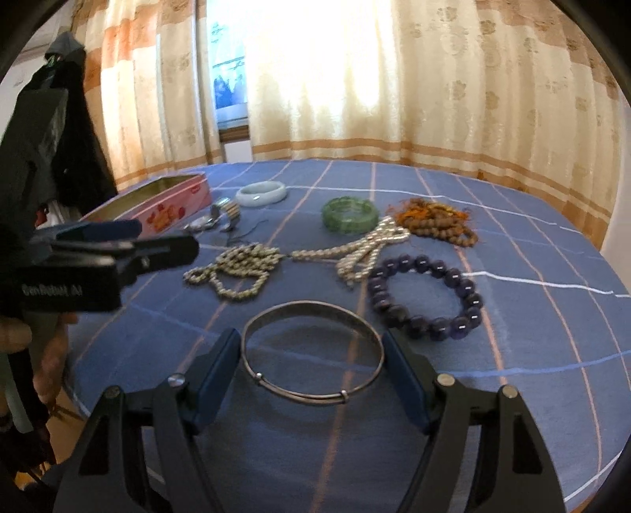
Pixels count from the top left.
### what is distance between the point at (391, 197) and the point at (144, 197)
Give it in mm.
418 mm

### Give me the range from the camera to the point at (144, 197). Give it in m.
0.356 m

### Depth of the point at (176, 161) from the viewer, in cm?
84.0 cm

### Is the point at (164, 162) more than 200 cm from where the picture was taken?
Nope

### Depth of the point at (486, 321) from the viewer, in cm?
12.6 cm

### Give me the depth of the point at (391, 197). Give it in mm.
305 mm

